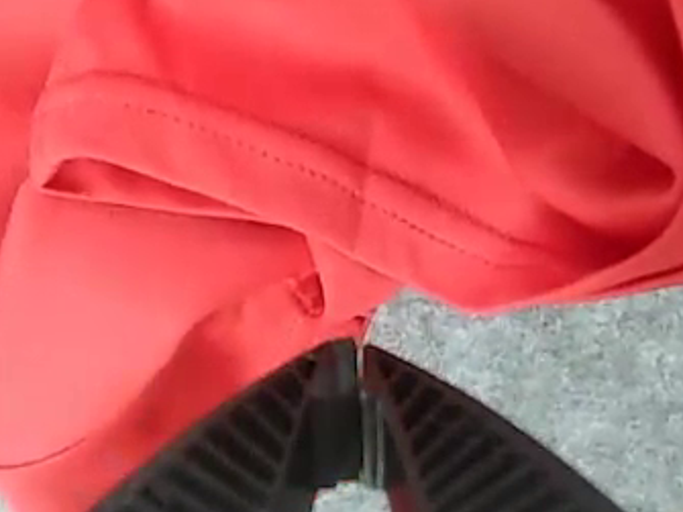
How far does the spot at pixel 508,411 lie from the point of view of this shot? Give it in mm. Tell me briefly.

232 mm or so.

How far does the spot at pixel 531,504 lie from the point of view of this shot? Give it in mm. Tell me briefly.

96 mm or so.

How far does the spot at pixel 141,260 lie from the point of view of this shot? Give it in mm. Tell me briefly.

167 mm or so.

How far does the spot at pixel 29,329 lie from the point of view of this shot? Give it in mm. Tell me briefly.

169 mm or so.

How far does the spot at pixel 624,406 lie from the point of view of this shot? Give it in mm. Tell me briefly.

227 mm or so.

